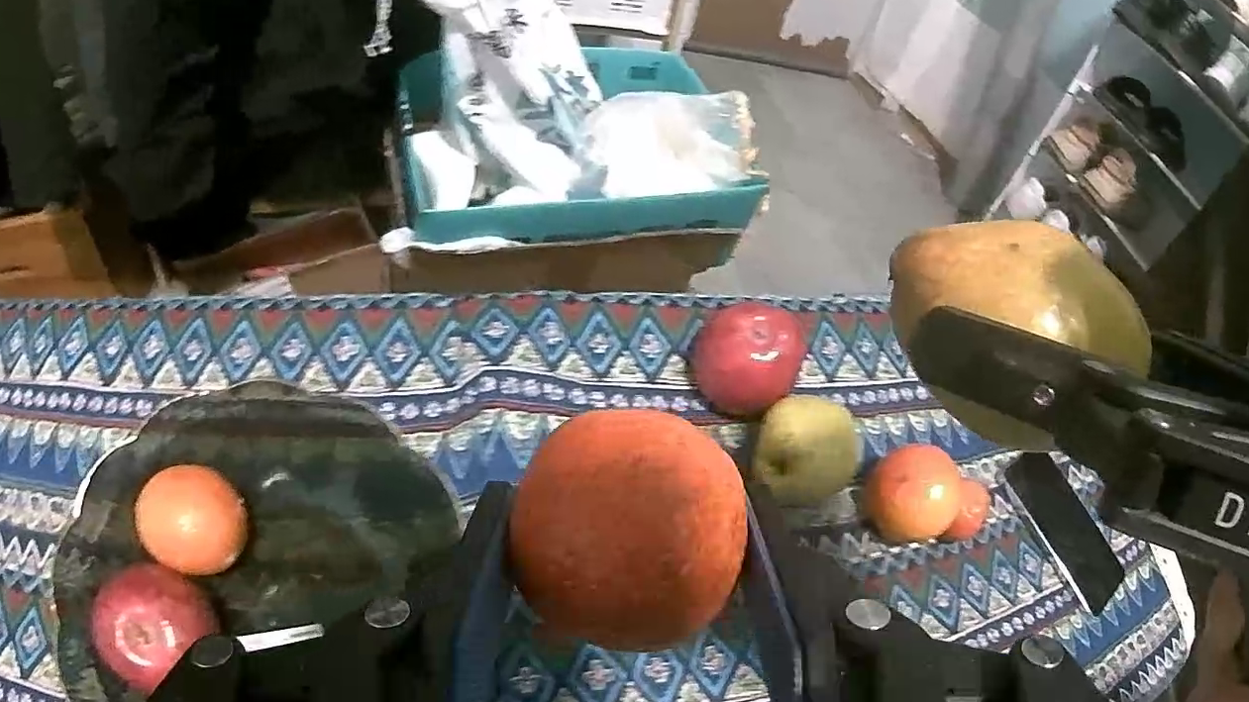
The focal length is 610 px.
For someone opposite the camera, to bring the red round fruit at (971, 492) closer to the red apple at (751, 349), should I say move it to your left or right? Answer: right
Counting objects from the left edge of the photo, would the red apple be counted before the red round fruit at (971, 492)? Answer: yes
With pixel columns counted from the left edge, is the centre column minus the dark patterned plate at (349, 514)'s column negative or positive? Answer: positive
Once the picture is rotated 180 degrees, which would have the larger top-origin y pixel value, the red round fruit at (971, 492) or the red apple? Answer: the red apple
